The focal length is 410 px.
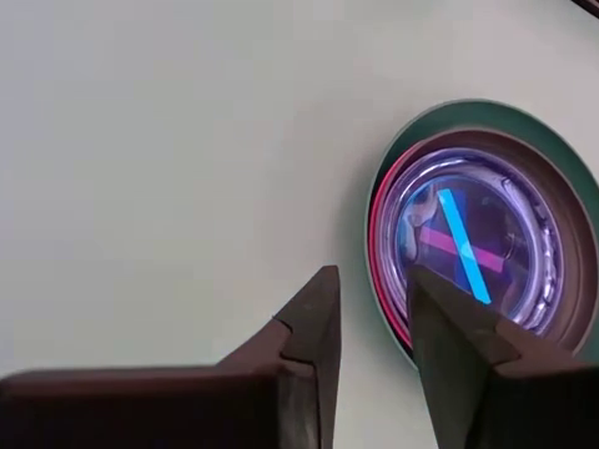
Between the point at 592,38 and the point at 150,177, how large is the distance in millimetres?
511

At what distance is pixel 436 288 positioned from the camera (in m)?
0.09

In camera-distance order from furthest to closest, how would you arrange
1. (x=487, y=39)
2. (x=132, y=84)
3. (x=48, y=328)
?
(x=487, y=39), (x=132, y=84), (x=48, y=328)

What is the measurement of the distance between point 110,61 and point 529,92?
38.6cm

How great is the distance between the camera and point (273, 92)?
0.33 meters

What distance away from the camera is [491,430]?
5.8cm

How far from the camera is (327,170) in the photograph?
1.057 feet

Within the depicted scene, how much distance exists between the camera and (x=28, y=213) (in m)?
0.26

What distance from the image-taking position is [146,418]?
37 millimetres

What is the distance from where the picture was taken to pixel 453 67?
380 mm

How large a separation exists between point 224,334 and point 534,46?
0.43 metres

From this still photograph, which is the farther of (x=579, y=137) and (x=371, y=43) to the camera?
(x=579, y=137)

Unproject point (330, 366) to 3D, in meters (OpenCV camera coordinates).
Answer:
(0.006, 0.028, 0.080)

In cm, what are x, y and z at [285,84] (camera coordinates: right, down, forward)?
(-1.1, -11.3, 32.9)

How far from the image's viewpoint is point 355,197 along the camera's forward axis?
323 mm

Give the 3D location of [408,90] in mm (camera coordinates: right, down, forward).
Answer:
(99, -121, 360)

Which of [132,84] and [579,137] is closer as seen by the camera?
[132,84]

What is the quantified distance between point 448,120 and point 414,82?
0.07 metres

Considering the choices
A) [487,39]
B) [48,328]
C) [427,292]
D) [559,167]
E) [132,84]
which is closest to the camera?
[427,292]

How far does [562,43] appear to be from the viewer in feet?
1.42

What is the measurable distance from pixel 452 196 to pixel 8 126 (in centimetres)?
31.4

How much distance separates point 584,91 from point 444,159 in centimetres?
25.1
